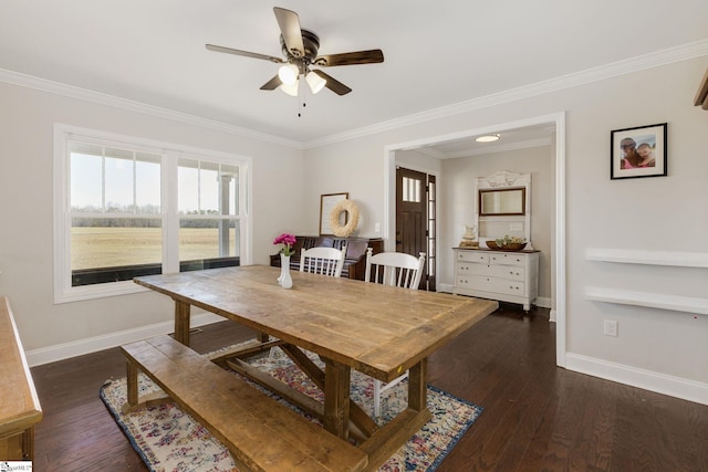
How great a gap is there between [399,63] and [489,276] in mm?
3376

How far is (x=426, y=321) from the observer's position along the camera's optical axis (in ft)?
4.67

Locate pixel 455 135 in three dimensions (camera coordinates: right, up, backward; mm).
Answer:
(1062, 1057, -3402)

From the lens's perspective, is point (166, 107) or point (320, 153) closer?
point (166, 107)

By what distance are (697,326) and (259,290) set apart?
10.1 feet

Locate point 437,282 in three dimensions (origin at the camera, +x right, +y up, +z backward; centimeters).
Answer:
(148, -82, -573)

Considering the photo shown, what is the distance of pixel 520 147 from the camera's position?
4.91m

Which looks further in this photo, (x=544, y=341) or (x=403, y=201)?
(x=403, y=201)

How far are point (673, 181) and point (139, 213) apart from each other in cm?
476

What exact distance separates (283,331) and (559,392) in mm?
2208

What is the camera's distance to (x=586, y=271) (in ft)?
8.84

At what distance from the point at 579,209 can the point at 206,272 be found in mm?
3192

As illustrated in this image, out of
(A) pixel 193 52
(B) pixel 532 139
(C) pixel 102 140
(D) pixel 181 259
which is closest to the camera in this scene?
(A) pixel 193 52

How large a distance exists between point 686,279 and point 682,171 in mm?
770

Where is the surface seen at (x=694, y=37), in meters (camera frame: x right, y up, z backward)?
(2.26, 1.32, -2.15)

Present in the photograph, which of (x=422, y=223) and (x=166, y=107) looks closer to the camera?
(x=166, y=107)

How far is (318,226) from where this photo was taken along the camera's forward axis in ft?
15.9

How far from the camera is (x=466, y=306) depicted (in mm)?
1643

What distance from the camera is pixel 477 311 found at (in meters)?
1.56

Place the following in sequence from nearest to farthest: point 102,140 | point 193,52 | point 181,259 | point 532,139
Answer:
point 193,52 → point 102,140 → point 181,259 → point 532,139

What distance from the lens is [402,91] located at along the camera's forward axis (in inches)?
118

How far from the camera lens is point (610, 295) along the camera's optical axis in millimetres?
2576

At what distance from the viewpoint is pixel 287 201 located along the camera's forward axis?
4.82m
